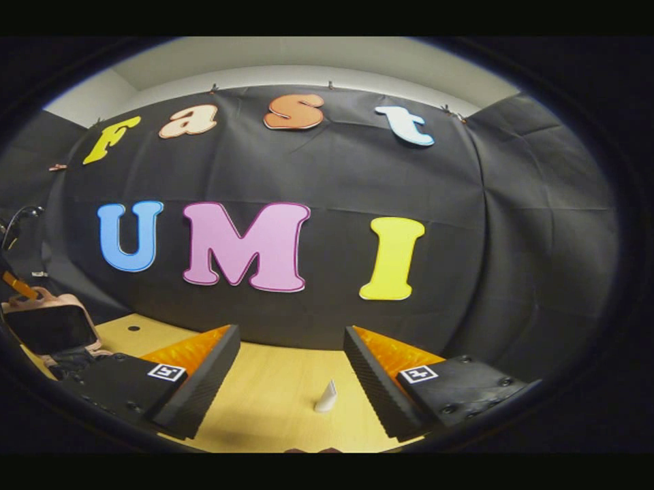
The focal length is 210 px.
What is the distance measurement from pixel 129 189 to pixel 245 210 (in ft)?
1.66

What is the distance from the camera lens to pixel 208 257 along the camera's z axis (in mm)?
545

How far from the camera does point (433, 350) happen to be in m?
0.65

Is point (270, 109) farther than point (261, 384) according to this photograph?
Yes

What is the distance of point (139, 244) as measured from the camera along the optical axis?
1.596ft

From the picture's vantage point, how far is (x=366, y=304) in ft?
1.98

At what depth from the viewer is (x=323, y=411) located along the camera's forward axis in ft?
1.06

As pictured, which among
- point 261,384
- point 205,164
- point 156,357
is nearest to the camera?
point 156,357

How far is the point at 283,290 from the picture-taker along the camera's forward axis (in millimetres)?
576

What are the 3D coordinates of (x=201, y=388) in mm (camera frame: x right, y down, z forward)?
(-52, 71, 54)

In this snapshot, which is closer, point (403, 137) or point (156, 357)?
point (156, 357)

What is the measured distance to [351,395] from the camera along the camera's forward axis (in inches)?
16.15

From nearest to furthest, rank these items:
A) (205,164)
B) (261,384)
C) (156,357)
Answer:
(156,357) → (261,384) → (205,164)

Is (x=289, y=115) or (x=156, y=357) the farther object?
(x=289, y=115)

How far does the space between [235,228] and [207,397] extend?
0.55 meters

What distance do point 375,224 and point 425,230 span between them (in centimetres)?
17.9

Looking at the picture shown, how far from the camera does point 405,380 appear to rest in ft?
0.21

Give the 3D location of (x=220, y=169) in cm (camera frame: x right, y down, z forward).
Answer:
(-31.2, -27.6, 52.9)

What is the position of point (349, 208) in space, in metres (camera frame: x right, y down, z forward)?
(0.067, -0.117, 0.574)

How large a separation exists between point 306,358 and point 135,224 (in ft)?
2.68

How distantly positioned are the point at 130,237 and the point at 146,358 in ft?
2.41

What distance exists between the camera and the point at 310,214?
56.5 cm

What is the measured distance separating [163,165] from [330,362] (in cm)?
98.8
